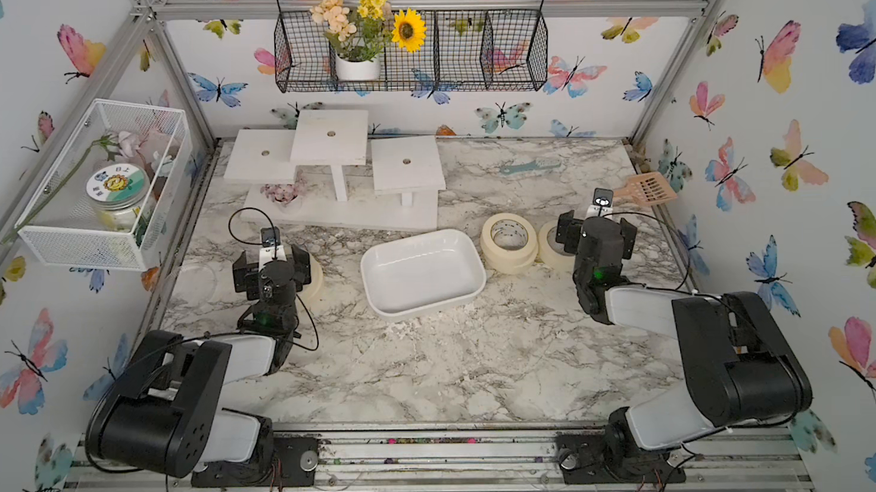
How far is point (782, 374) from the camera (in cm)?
45.8
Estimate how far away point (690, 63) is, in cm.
104.2
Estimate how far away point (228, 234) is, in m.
0.73
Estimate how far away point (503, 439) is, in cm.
78.2
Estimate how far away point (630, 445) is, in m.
0.65
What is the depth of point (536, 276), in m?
0.98
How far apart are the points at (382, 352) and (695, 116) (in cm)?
87.3
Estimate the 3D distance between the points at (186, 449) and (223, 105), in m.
0.92
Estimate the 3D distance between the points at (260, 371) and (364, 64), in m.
0.60
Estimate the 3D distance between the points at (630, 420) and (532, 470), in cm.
20.3
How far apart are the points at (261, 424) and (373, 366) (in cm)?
25.4
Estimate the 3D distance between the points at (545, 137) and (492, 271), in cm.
47.5
